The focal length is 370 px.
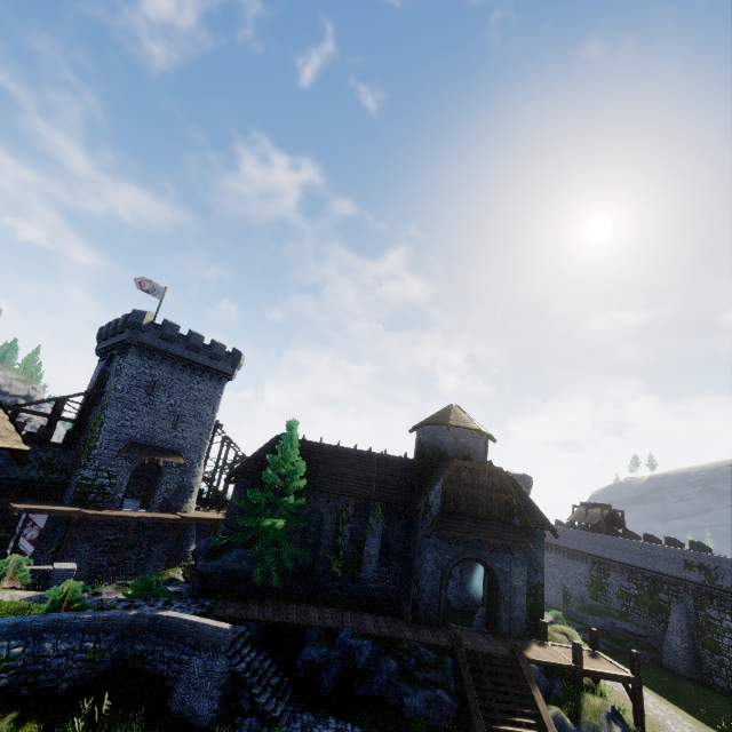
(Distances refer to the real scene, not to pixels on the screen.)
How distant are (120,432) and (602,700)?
3692 centimetres

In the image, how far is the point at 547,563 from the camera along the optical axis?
55719mm

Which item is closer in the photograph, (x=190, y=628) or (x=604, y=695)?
(x=190, y=628)

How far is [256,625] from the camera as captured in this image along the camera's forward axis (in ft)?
55.4

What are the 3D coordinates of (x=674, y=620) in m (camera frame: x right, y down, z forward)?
(28.69, 23.68, 34.06)

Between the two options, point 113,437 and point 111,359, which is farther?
point 111,359

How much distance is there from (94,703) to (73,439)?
2638 cm

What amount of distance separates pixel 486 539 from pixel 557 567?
43.1 meters

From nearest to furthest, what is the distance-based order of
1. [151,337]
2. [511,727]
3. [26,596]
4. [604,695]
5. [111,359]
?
[511,727] → [26,596] → [604,695] → [151,337] → [111,359]

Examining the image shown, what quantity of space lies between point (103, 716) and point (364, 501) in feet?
50.1

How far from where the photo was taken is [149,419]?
111 ft

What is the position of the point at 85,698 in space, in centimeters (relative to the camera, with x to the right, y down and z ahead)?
(-882, 1044, 1150)

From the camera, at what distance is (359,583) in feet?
74.5

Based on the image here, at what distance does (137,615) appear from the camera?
546 inches

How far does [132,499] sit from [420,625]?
112 ft

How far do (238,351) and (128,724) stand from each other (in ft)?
107

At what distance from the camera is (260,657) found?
15070 mm

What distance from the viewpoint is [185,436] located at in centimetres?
3631

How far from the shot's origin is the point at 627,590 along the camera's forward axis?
40.8 m

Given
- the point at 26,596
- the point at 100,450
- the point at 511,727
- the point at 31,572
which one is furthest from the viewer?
the point at 100,450

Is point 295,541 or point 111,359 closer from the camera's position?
point 295,541

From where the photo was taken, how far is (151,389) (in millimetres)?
34156

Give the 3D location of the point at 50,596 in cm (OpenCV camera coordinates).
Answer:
(-1203, 880, 1398)
